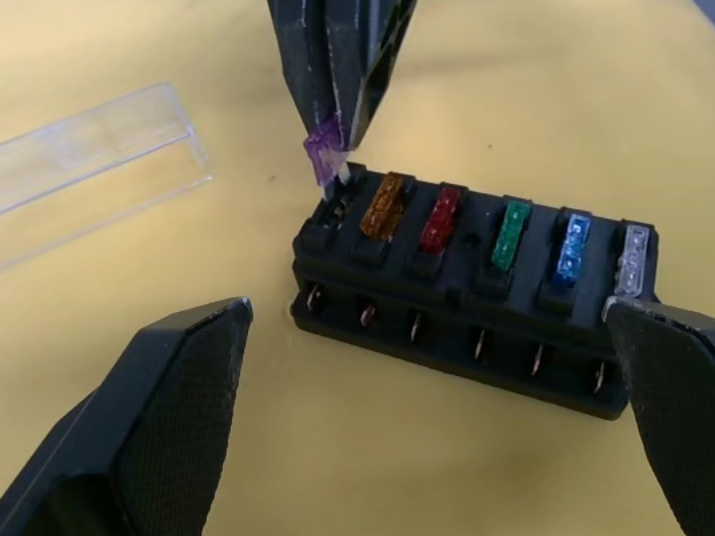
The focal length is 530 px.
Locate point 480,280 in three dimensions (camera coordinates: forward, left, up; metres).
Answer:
(0.127, -0.030, -0.003)

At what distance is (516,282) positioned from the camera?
13.0 centimetres

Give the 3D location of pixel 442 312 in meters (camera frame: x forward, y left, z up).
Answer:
(0.135, -0.022, -0.012)

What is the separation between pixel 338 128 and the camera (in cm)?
13.3

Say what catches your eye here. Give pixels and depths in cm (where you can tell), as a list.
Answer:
- fuse box (470, 292): 13.0 cm
- purple fuse (320, 158): 13.2 cm
- clear cover (72, 174)

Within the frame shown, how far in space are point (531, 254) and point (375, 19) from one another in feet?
0.22

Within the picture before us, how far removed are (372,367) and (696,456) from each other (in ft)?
0.32

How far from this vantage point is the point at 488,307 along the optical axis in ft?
0.42

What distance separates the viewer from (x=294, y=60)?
125 millimetres

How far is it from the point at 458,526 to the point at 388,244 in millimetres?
72

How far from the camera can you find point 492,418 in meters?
0.14

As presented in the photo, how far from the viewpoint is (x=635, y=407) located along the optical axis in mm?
89

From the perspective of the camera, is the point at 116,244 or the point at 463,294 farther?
the point at 116,244

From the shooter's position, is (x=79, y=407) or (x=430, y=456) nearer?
(x=79, y=407)

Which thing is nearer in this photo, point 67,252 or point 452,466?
point 452,466

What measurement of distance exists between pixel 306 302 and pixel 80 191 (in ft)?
0.35

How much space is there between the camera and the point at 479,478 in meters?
0.13

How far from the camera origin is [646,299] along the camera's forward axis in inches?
4.76
